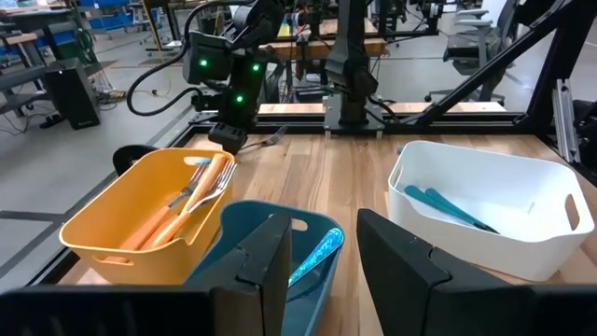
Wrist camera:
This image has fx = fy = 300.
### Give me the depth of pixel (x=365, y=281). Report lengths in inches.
Maybe 13.5 inches.

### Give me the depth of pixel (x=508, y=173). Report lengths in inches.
Maybe 15.6 inches.

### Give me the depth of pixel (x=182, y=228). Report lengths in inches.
Maybe 16.0 inches.

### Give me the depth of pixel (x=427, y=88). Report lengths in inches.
Maybe 119.6 inches.

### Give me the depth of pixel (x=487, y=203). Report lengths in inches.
Maybe 16.7 inches.

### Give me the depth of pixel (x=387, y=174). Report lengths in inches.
Maybe 20.5 inches.

